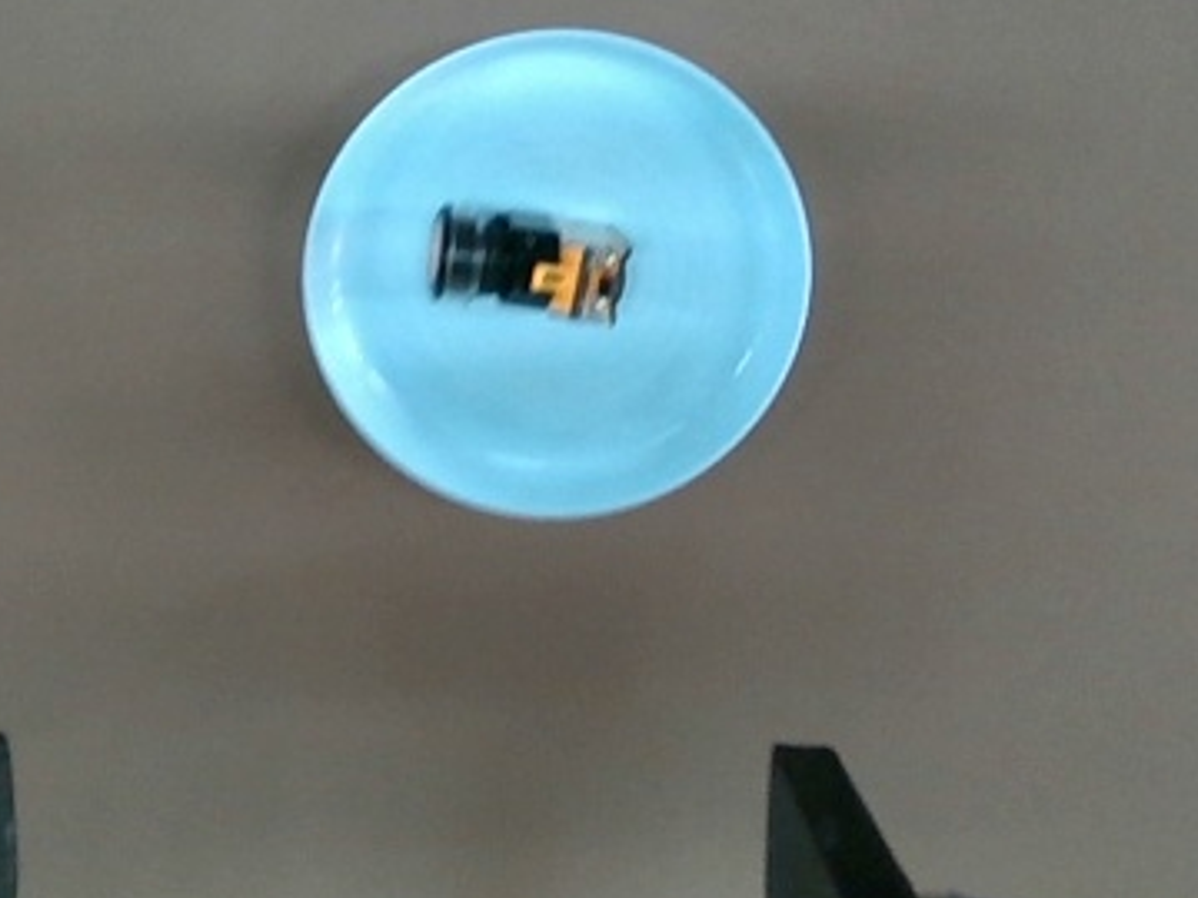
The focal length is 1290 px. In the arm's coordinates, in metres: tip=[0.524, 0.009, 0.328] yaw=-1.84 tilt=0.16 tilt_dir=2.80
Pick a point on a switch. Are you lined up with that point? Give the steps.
Switch: pixel (530, 271)
Spot straight below the gripper: (456, 247)
Gap right in the picture ≈ 0.026 m
Gap up in the picture ≈ -0.008 m
Picture right, in the arm's axes = (cos(yaw), sin(yaw)) = (cos(-1.84), sin(-1.84)) = (-0.266, -0.964)
Picture up, in the arm's axes = (-sin(yaw), cos(yaw)) = (0.964, -0.266)
Move = gap right × picture right + gap up × picture up = 0.026 × (-0.266, -0.964) + (-0.008) × (0.964, -0.266) = (-0.015, -0.023) m
Goal = tip + move = (0.524, 0.009) + (-0.015, -0.023) = (0.509, -0.014) m
Distance to move = √((-0.015)² + (-0.023)²) = 0.027 m
Lined up (within 0.02 m)? 0.027 ≥ 0.02, so no
